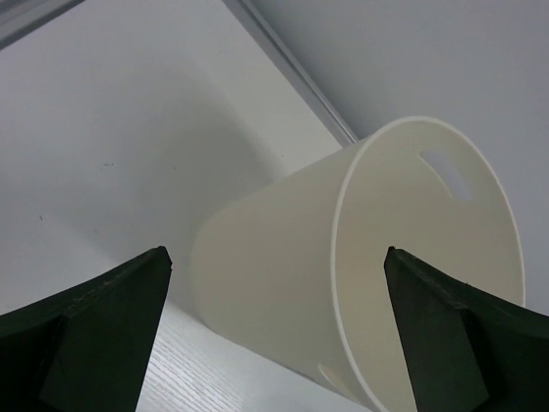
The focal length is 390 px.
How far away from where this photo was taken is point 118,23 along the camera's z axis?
0.392m

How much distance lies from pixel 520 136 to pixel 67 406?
51.6 cm

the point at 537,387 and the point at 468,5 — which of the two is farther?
the point at 468,5

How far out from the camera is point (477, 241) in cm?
30.1

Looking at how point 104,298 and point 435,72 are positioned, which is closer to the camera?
point 104,298

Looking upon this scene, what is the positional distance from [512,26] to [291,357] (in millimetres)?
383

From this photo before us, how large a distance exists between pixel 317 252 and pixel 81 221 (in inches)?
9.78

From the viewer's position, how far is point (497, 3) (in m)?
0.368

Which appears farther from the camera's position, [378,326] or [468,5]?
[468,5]

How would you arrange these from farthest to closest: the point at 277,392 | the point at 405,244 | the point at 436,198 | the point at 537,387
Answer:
the point at 277,392, the point at 405,244, the point at 436,198, the point at 537,387

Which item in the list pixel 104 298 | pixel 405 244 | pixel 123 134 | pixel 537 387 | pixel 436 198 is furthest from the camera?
pixel 123 134

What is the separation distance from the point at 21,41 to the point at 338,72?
14.23 inches

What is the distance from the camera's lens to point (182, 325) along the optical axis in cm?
38.2

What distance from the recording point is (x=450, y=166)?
0.291 m

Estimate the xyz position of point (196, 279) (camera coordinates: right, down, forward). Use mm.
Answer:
(-76, 73, 384)

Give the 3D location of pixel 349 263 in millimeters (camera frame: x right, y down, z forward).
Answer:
(76, 58, 387)

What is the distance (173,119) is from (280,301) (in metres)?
0.256

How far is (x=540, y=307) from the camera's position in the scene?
639 mm

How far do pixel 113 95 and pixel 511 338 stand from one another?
0.393m

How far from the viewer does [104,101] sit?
37.4 centimetres

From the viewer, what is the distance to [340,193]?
192 mm

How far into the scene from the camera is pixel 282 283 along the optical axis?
0.738ft

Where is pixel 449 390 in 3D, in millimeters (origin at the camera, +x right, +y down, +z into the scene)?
(42, 45, 90)
